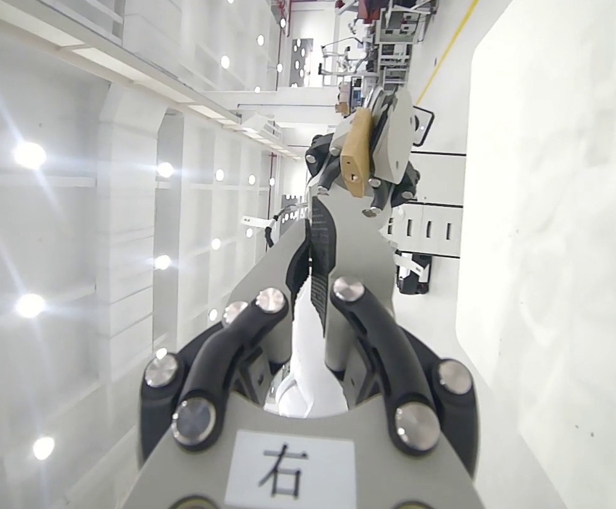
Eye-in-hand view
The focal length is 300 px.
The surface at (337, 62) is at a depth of 5.35 meters.
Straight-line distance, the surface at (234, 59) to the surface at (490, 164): 5.14 meters.
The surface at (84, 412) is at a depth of 2.99 meters.
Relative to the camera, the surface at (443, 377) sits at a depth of 0.07 meters.
